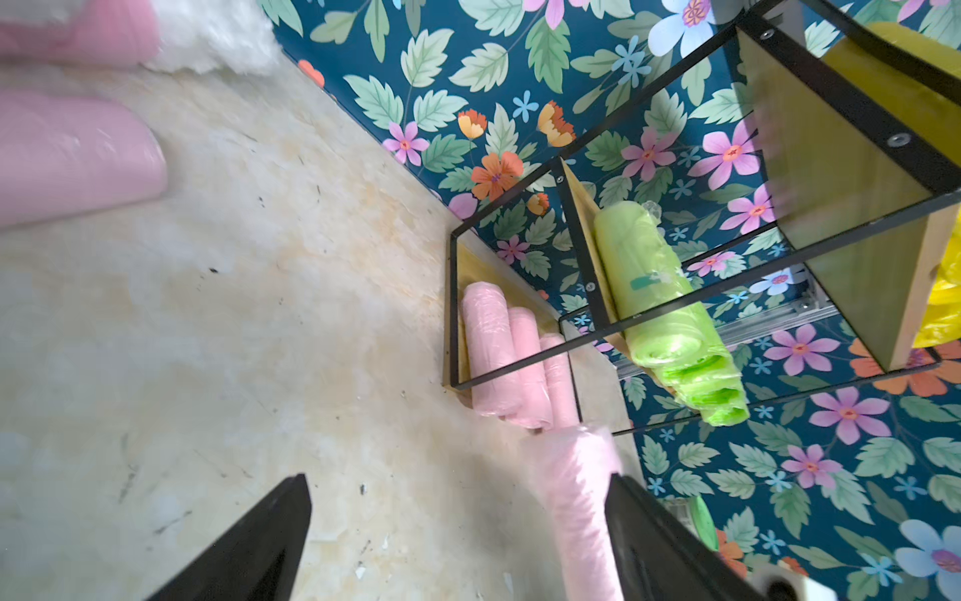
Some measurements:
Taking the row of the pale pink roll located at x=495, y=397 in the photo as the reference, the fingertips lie below it.
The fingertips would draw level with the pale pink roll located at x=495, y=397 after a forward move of 20 cm.
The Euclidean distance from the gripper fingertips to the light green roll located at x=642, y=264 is 24 cm.
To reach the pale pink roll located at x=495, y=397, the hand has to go right.
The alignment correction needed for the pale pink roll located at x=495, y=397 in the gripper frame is 3 cm right and 14 cm down.
